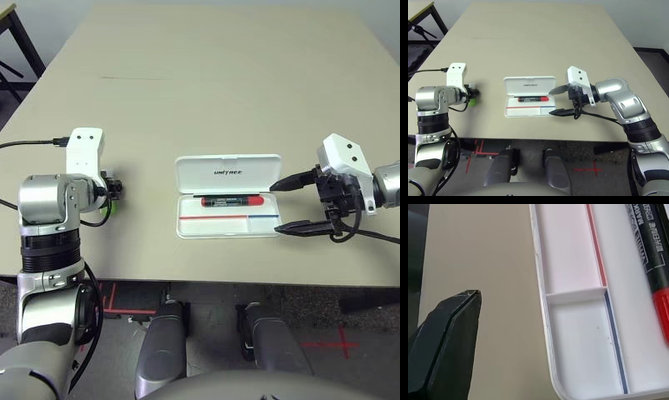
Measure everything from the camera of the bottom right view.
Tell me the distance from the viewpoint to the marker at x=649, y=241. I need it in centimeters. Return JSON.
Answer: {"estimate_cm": 20.5}
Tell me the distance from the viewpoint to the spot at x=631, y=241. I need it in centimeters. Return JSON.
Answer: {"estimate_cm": 21.6}
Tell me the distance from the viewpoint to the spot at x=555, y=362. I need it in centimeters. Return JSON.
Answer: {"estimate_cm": 19.6}
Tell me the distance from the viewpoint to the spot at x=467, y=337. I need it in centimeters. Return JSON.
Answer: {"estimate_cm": 11.0}
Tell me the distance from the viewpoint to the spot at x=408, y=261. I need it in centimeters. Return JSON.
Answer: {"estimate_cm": 42.4}
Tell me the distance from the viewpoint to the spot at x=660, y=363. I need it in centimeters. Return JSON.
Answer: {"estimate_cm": 18.9}
